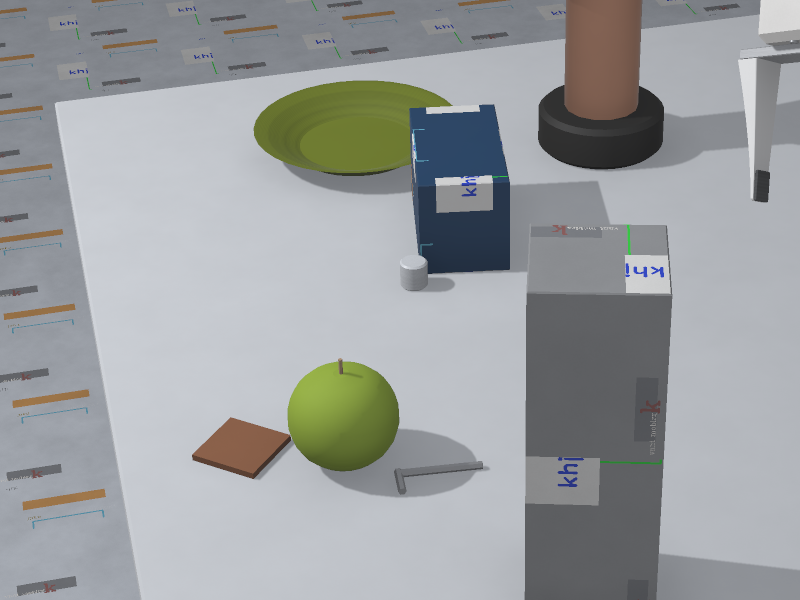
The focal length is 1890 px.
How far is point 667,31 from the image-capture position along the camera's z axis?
1.722m

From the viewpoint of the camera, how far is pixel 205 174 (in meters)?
1.512

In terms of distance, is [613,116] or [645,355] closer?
[645,355]

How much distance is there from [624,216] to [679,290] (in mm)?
113

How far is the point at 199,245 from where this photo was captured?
141.6 cm

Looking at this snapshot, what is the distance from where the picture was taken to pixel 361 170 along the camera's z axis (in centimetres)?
148.5

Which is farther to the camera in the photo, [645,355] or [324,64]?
[324,64]

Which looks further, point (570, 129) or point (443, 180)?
point (570, 129)

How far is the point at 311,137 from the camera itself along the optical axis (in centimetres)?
155.3

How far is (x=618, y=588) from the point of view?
1.022 meters

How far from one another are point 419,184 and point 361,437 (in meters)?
0.259

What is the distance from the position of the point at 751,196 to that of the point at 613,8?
40.1 centimetres

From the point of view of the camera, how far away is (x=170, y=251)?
4.623 feet

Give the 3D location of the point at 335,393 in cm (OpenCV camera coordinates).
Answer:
(-3.9, 5.6, 113.7)

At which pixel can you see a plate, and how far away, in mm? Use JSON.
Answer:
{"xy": [344, 126], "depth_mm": 1569}

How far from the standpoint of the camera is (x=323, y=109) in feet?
5.196

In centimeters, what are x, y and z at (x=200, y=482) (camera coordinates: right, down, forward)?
(-12.3, 11.3, 116.6)

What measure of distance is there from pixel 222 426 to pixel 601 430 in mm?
324
